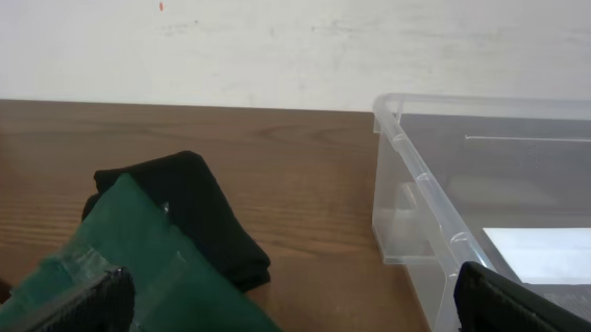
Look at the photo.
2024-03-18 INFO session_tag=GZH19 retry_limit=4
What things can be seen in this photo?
A green cloth, a black cloth, a clear bin, a wooden surface, a pale wall and dark gripper tips are in view.

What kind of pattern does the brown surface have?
Wood grain

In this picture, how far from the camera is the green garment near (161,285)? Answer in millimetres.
216

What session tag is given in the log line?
The session tag is GZH19.

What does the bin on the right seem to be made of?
Clear plastic

